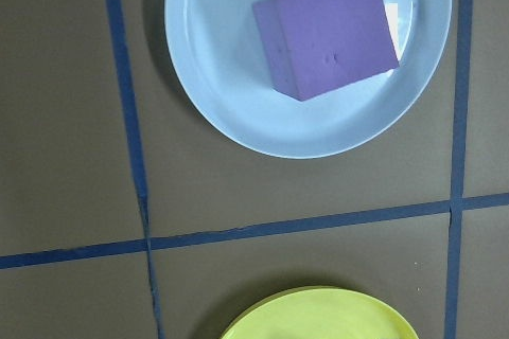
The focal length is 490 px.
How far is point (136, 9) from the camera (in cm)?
33.0
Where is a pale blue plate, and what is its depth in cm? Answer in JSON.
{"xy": [217, 50], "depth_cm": 33.6}
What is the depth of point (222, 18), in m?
0.330
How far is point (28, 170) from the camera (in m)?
0.358
